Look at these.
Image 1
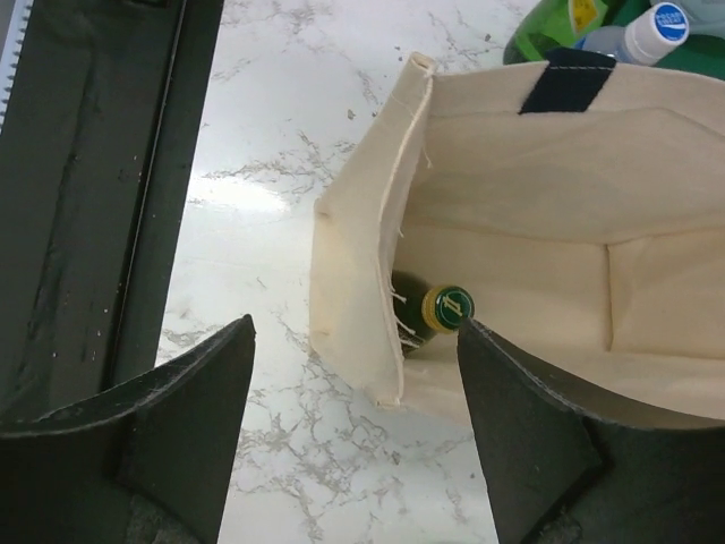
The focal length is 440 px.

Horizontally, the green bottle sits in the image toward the right.
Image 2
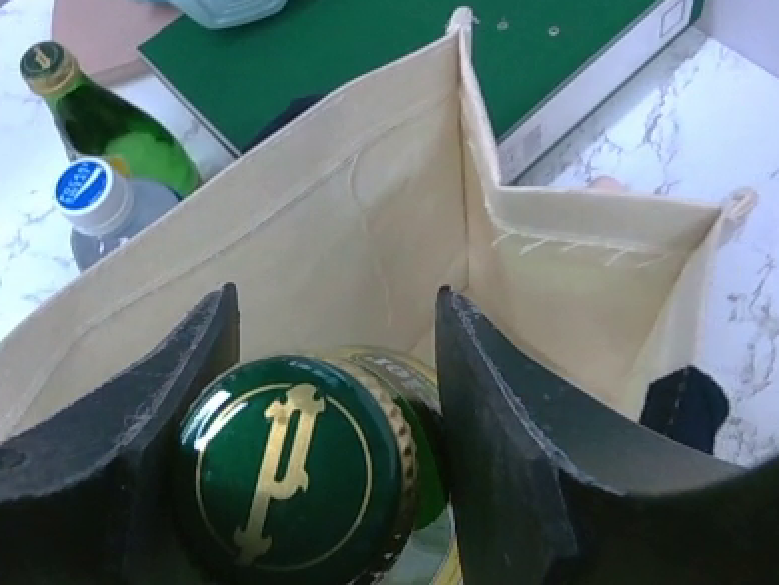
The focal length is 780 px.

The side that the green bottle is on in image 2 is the left.
